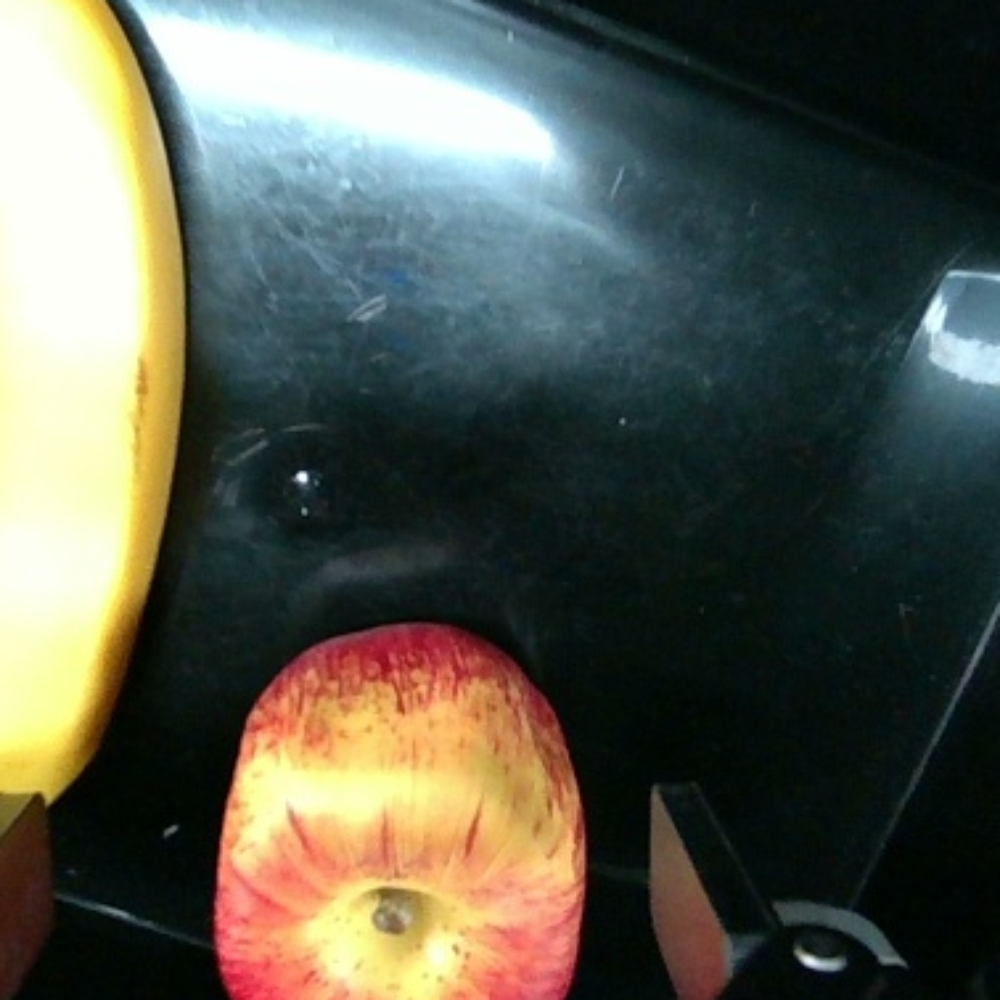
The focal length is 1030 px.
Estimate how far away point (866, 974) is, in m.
0.101
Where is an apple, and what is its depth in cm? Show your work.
Position in the image: (398, 908)
Edges: (223, 835), (583, 835)
Apparent span = 583 - 223 = 360 px
Actual span ≈ 6.0 cm
Distance = focal length × actual span / apparent span = 1030 × 6.0 / 360 = 17.2 cm
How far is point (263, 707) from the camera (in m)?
0.187
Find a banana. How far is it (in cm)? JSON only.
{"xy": [3, 48], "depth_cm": 16.8}
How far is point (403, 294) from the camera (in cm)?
21.1
